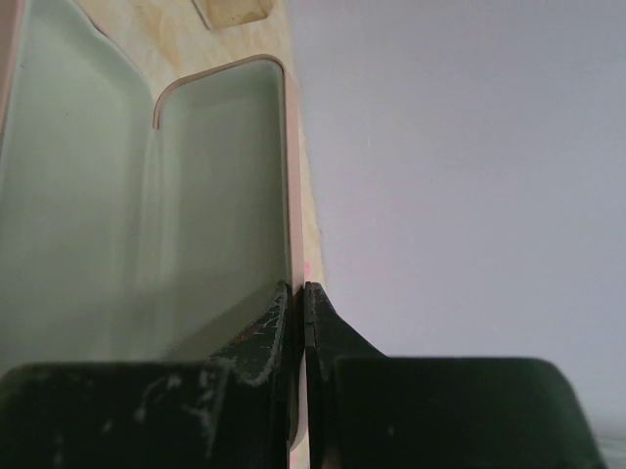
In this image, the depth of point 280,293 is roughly 12.8 cm.
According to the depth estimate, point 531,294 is 51.9 cm from the camera.
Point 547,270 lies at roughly 50.0 cm from the camera.
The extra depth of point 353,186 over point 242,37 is 17.4 cm.
